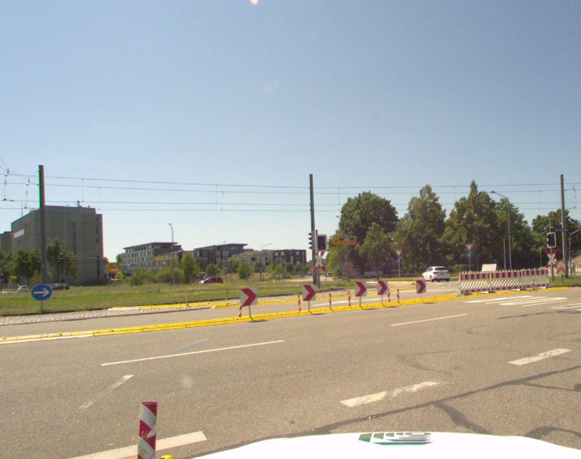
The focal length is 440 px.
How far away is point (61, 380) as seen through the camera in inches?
272

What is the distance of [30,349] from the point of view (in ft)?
33.0

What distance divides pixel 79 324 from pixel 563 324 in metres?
13.0

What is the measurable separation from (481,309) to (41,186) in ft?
99.6

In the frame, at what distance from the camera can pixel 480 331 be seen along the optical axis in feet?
28.5

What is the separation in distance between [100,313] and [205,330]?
276 inches

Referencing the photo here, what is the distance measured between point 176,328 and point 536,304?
36.6ft

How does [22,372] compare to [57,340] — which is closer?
[22,372]

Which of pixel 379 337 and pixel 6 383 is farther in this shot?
pixel 379 337

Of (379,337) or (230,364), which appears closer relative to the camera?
(230,364)

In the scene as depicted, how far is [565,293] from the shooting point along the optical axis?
17648mm

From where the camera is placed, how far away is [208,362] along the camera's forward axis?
7.62 meters

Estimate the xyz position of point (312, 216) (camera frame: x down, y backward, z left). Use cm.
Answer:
(-95, -3526, -198)

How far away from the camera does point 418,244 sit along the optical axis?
58033 millimetres

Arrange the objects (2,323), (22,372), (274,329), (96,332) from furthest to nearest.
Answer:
(2,323), (96,332), (274,329), (22,372)

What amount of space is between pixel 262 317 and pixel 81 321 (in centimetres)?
575

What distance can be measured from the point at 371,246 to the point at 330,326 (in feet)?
191

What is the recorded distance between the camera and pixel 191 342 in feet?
30.2

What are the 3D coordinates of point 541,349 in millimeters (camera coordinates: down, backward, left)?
(1970, -6618, -4202)

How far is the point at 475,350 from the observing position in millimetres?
7044

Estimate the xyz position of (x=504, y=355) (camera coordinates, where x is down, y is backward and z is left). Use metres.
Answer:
(2.00, -6.49, -3.45)

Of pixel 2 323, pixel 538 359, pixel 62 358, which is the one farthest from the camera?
pixel 2 323

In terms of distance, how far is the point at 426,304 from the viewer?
15.1 m
